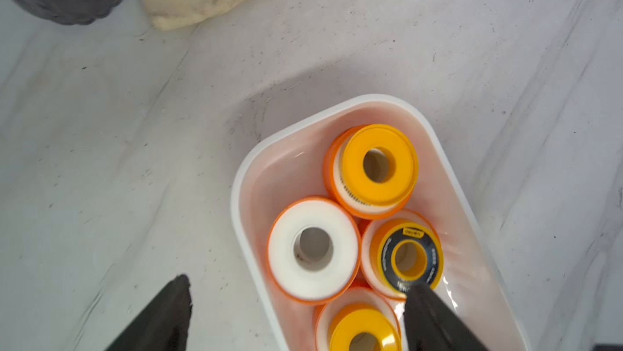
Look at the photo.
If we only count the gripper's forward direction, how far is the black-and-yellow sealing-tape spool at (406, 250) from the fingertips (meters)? About 0.112 m
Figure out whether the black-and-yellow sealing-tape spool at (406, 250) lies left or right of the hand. Right
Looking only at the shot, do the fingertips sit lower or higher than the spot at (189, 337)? Higher
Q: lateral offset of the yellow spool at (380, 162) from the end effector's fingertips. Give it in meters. Right: 0.057 m
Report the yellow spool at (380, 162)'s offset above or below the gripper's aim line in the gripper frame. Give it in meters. Down: 0.035 m
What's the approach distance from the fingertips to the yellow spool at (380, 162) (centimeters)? About 13.5 cm
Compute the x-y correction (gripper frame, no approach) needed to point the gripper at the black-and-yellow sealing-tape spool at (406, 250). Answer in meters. Right: 0.081 m, then down: 0.102 m
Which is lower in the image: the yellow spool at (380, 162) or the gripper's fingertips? The gripper's fingertips
